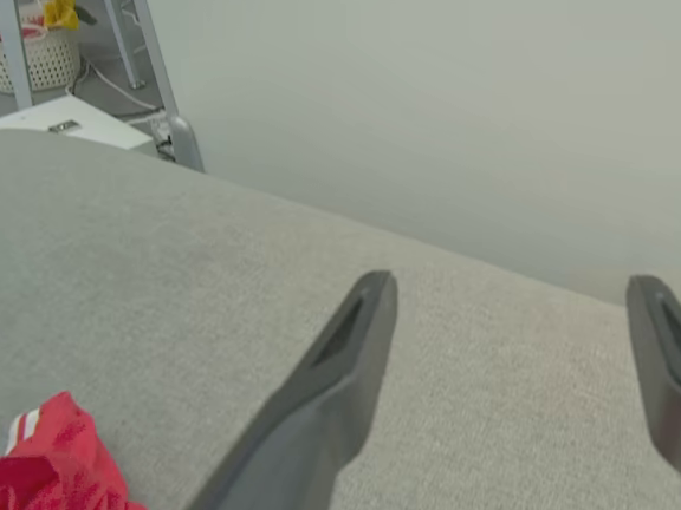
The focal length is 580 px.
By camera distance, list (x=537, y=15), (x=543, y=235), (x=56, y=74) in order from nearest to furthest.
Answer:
(x=537, y=15), (x=543, y=235), (x=56, y=74)

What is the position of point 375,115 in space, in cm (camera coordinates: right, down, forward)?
(4.0, -16.3, 68.1)

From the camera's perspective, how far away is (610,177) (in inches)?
20.84

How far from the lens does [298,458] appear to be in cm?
7.8

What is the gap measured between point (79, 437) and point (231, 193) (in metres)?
0.290

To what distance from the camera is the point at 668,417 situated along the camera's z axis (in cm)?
7.5

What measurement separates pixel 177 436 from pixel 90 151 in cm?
39.1

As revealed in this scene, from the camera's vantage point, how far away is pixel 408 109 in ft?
2.112

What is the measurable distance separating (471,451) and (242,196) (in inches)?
13.13

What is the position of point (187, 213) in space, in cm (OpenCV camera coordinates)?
(-12.3, -3.6, 52.7)

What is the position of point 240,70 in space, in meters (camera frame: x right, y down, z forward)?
(-0.124, -0.237, 0.787)

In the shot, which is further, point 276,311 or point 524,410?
point 276,311

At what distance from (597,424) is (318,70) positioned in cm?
52.1

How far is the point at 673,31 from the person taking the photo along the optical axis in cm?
42.1

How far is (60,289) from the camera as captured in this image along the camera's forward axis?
0.455 meters

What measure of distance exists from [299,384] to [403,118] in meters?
0.599

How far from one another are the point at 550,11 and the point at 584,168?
0.155 m

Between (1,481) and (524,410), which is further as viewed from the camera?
(524,410)

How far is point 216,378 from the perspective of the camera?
376mm

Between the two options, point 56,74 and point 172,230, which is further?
point 56,74

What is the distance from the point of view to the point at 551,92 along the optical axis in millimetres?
521

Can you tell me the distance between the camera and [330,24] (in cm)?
64.6

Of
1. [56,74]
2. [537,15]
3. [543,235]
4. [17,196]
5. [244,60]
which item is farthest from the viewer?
[56,74]
